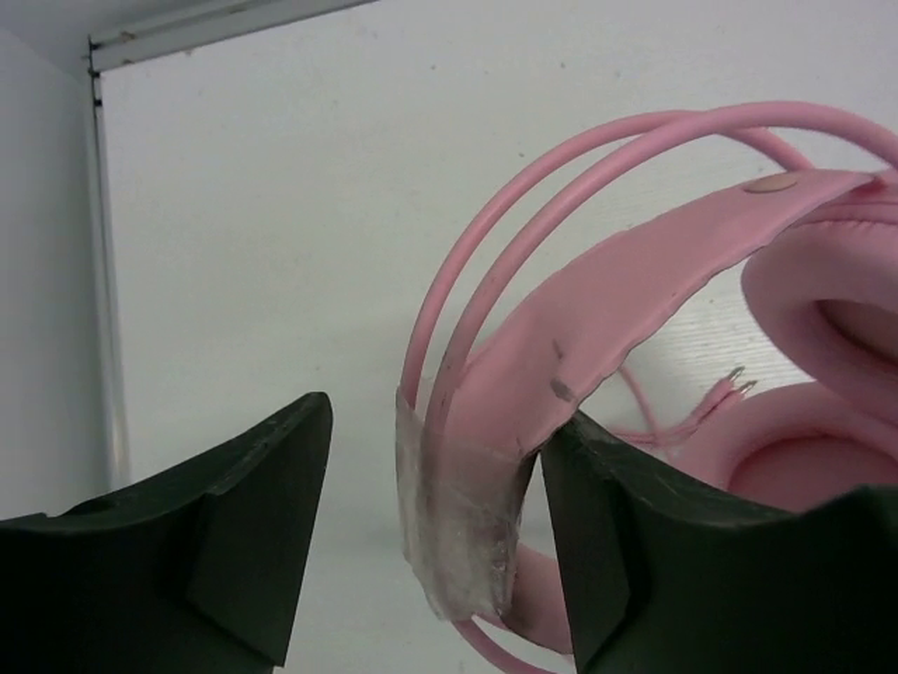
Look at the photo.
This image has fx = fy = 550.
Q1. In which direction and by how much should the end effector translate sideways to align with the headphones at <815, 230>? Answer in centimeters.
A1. Best guess: 11 cm to the right.

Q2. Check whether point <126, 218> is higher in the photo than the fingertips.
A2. Yes.

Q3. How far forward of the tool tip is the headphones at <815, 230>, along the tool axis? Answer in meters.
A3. Looks like 0.04 m.

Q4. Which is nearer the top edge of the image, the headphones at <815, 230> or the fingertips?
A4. The headphones at <815, 230> is nearer the top of the image than the fingertips.

